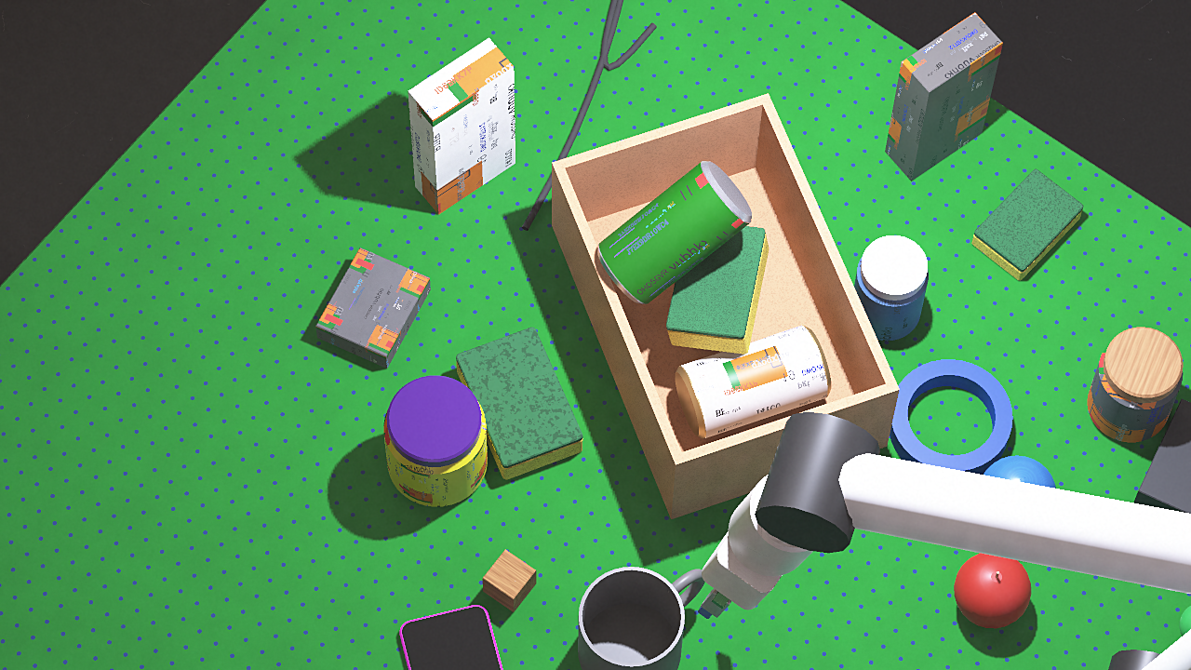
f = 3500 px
Q: Now find how far the sponge seen at (1027, 224) is from the spot at (414, 542). (Unit: feet) Just the number.
A: 2
Q: Please compute the straight-line distance between the box seen at (462, 126) and the jar seen at (435, 441). (Unit: feet) Just the number.
A: 1
Q: Which is nearer to us in this shot, the spot at (1118, 175) or the box seen at (462, 126)?
A: box seen at (462, 126)
